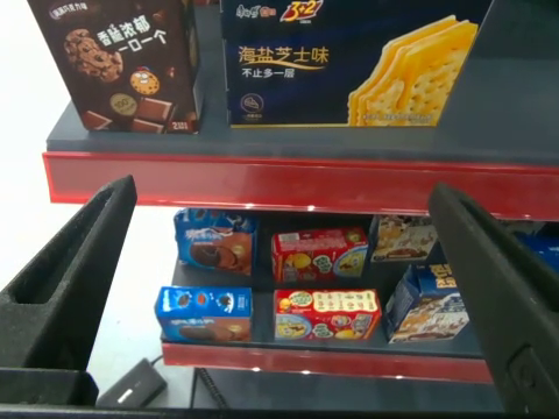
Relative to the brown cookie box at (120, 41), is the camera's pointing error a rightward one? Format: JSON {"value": "yes"}
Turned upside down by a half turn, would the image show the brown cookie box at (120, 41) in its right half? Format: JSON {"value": "yes"}
